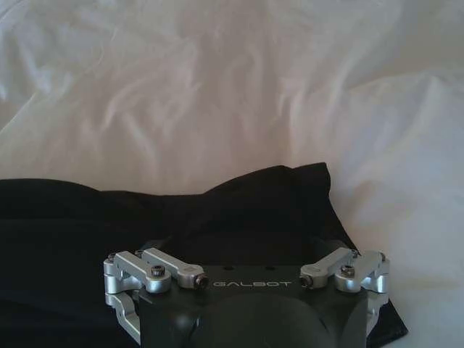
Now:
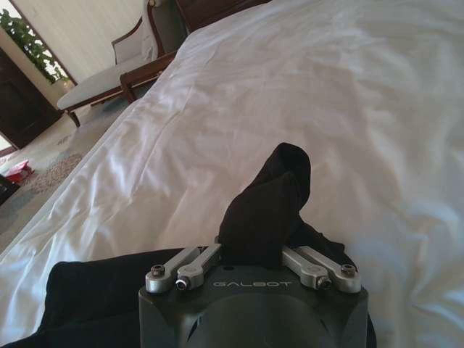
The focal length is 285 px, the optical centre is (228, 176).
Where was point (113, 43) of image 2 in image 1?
out of view
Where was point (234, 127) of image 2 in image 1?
[115, 23]
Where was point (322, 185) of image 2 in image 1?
[208, 108]
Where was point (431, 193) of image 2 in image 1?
[321, 130]
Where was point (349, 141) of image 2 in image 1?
[249, 63]
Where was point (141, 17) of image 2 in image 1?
out of view
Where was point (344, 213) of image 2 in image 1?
[226, 143]
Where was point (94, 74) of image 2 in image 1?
out of view
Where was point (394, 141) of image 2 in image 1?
[296, 69]
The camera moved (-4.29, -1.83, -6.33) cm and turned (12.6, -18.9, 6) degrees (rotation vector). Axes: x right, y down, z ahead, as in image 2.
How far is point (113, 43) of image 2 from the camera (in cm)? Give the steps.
In image 1: out of view, so can't triangulate
Depth by eye ≈ 344.9 cm
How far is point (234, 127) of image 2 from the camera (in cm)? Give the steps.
In image 1: (115, 23)
Lens distortion: small
Without the rotation = (115, 23) rotated by (-12.6, 18.9, -6) degrees = (209, 110)
Shift in x = 209 - 234 = -25 px
Pixels from centre = 209 - 228 = -19 px
Depth = (focal length · move right - pixels from centre · move ahead) / shift = (285 · (-4.29) - (-19) · (-6.33)) / (-25) = (-1222.65 - 120.27) / (-25) = -1342.92 / (-25) = 53.7 cm
